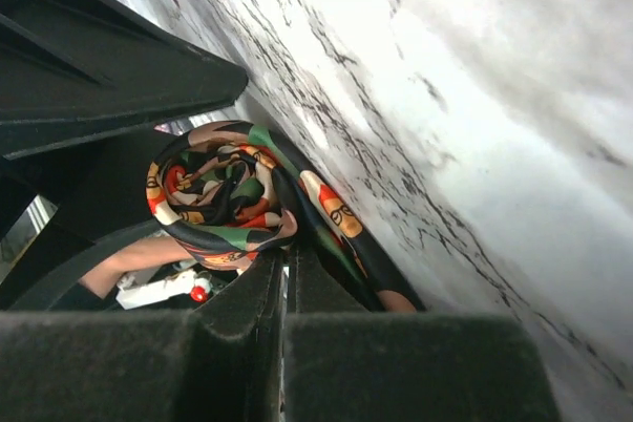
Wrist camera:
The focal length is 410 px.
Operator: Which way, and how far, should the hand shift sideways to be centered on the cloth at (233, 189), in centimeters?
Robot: Close to 1.7 centimeters to the left.
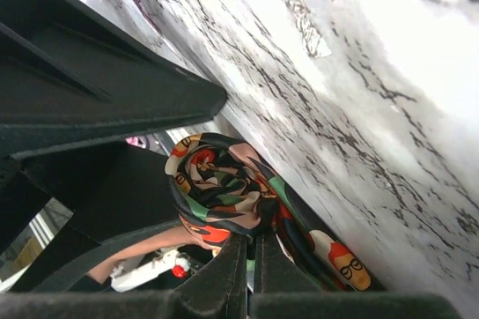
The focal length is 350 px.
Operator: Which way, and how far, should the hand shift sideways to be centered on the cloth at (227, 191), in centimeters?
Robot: Close to 1.0 centimeters to the left.
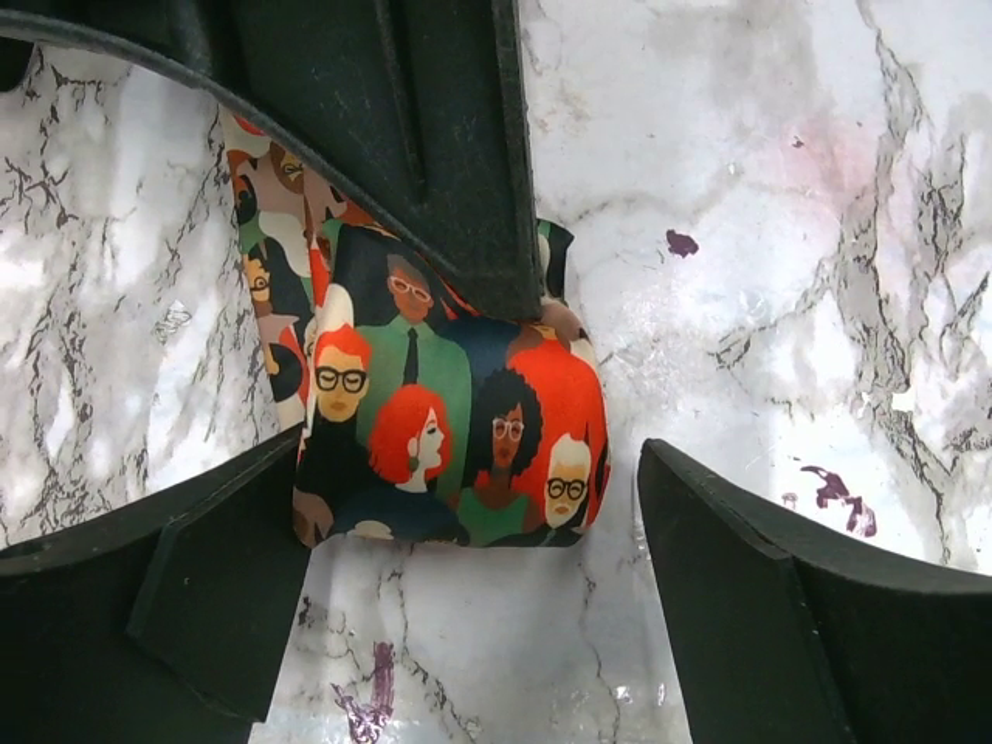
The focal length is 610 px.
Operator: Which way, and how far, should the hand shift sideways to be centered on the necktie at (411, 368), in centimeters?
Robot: Close to 1.1 centimeters to the left.
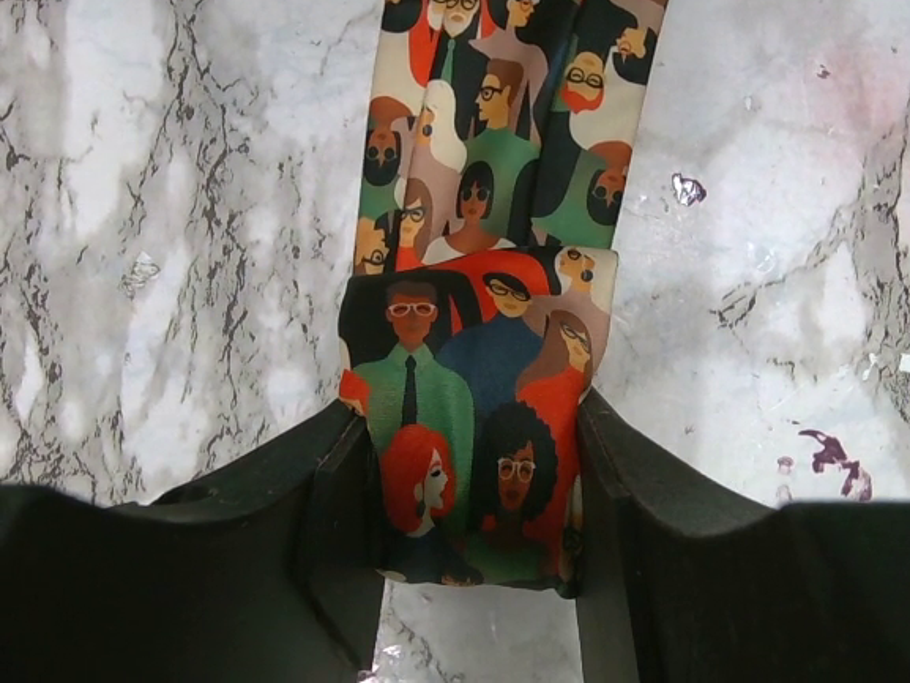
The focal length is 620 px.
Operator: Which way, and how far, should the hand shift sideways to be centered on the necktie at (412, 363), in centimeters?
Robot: Close to 1.1 centimeters to the left.
